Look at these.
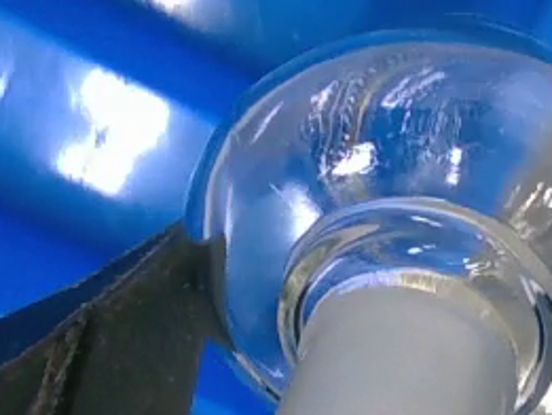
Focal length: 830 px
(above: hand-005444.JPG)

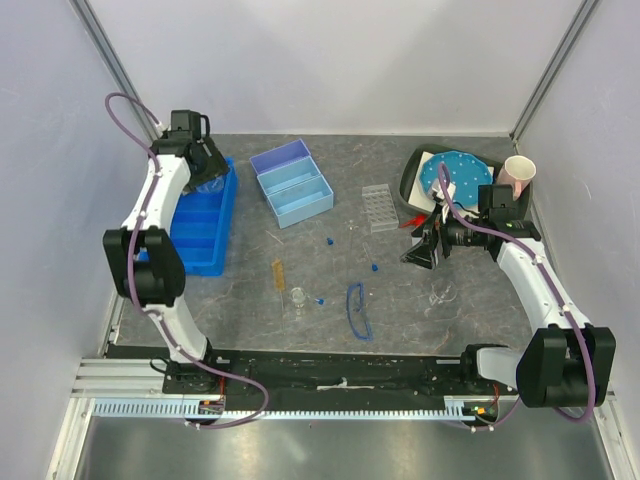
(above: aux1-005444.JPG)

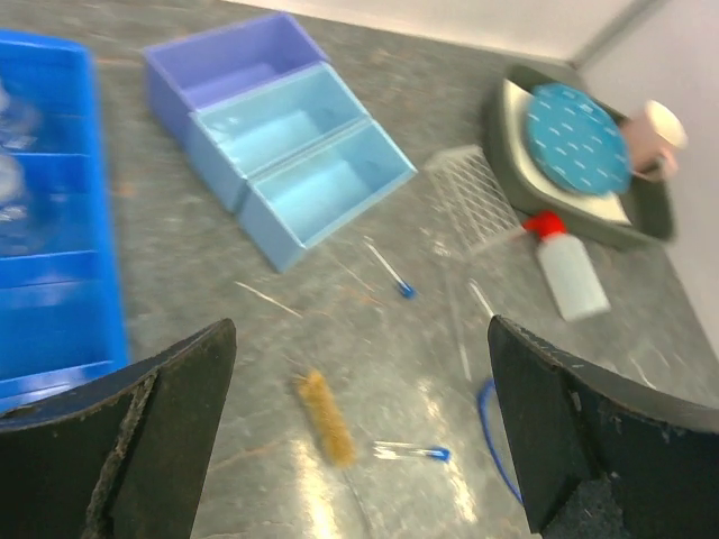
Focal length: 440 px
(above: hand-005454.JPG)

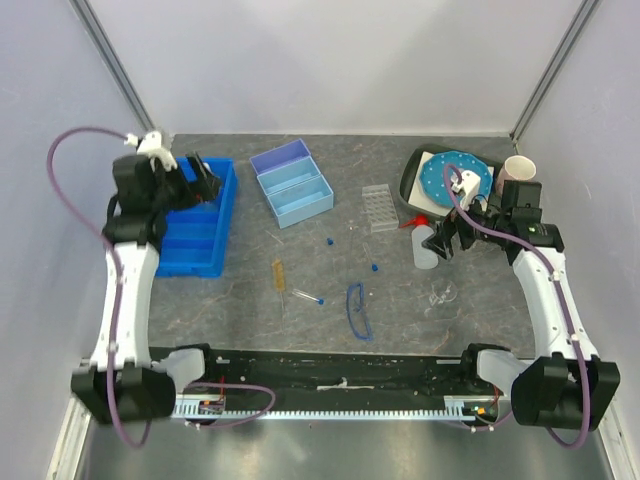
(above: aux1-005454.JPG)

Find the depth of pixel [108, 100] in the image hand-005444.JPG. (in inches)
Roughly 11.7 inches from the viewpoint.
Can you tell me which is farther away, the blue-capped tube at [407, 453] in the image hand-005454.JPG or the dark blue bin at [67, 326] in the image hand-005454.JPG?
The blue-capped tube, by depth.
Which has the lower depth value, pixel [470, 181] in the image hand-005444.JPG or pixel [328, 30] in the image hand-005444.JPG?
That's pixel [470, 181] in the image hand-005444.JPG.
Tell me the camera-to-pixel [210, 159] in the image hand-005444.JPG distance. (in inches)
5.2 inches, roughly.
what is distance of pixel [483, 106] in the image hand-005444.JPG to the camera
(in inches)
Close to 4.4 inches.
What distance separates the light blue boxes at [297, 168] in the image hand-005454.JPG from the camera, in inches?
The light blue boxes at [297, 168] in the image hand-005454.JPG sits about 17.6 inches away.
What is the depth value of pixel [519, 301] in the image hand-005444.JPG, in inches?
The camera is 4.2 inches from pixel [519, 301] in the image hand-005444.JPG.
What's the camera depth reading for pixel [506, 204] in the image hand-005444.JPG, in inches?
Close to 4.3 inches.
